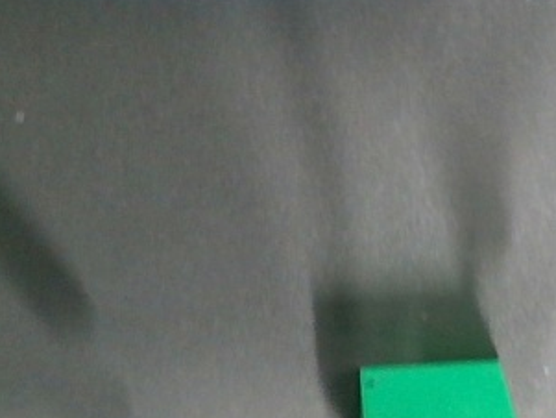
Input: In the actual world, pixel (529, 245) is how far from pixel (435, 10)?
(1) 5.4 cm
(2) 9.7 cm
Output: (1) 5.4 cm
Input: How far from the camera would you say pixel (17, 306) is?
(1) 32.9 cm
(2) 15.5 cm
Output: (2) 15.5 cm
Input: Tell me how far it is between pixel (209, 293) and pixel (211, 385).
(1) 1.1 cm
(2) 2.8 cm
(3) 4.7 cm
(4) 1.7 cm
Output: (2) 2.8 cm
